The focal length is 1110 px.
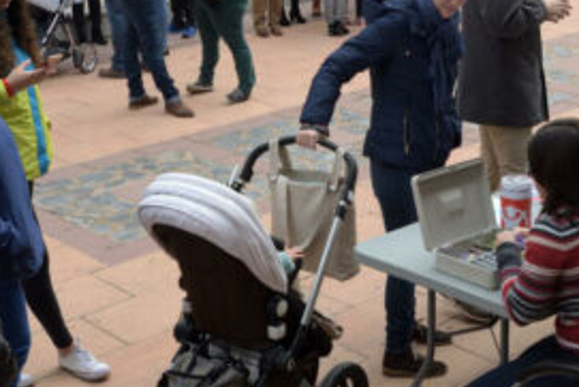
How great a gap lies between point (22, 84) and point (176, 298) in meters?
1.60

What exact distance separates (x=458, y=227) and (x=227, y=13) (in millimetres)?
4955

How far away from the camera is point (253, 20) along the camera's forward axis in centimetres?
1138

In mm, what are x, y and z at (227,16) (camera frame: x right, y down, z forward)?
(-477, -1365, 8478)

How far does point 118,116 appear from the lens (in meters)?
8.55

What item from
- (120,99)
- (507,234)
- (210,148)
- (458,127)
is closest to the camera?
(507,234)

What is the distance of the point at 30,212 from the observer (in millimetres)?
3859

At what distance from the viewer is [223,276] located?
360 cm

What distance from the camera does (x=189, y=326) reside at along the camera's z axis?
3840 millimetres

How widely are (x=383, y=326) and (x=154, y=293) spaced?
113cm

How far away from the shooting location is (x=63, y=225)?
634 centimetres

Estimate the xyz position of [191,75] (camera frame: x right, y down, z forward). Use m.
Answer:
(-0.87, -1.04, 9.75)

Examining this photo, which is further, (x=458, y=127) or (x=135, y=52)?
(x=135, y=52)

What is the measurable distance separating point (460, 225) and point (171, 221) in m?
1.04

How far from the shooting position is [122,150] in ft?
25.3

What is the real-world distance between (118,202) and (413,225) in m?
2.95

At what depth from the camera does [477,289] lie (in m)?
3.59

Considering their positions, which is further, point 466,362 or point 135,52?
point 135,52

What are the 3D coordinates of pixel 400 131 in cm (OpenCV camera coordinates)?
(42, -24, 423)

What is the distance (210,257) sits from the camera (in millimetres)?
3555

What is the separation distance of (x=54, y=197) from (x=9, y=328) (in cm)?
309

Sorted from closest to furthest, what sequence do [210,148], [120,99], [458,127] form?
[458,127] < [210,148] < [120,99]

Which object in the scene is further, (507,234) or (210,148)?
(210,148)
